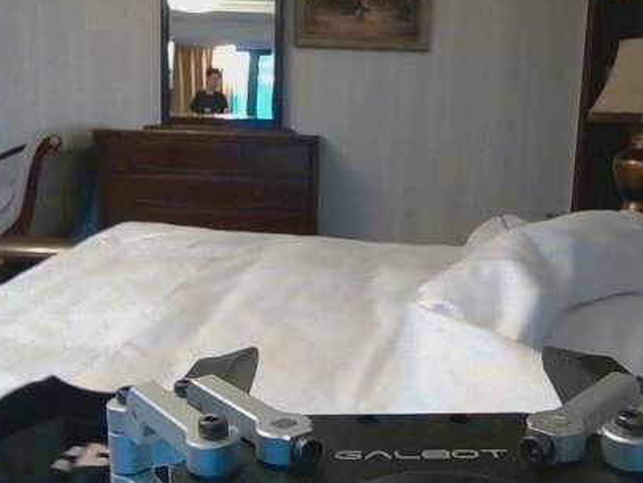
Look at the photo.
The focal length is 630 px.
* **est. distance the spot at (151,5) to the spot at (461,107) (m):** 1.88
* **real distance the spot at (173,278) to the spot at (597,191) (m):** 2.97
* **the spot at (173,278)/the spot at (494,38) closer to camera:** spot at (173,278)
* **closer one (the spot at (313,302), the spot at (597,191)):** spot at (313,302)
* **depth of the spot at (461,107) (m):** 3.65
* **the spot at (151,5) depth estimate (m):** 3.59
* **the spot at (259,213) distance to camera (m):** 3.32
